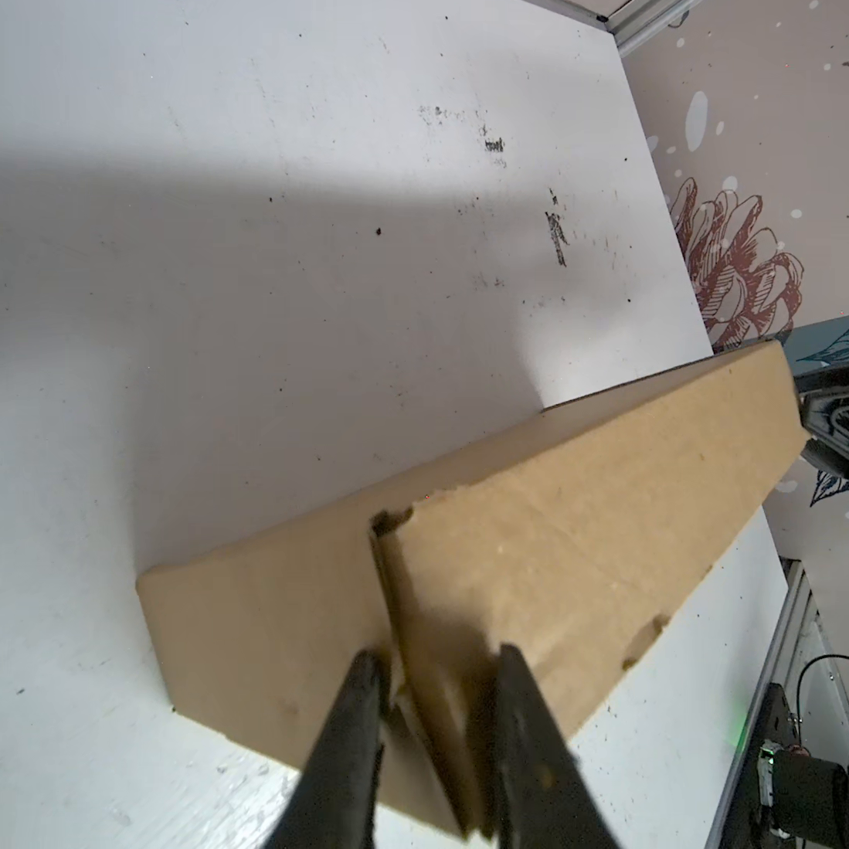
Seen from the wrist camera, the plain brown cardboard box at [551, 538] sits off the gripper axis vertically, at one centimetre up.
In the left-right direction, the plain brown cardboard box at [551, 538] is displaced from the claw by three centimetres to the right.
From the lens, the plain brown cardboard box at [551, 538] is about eleven centimetres away.
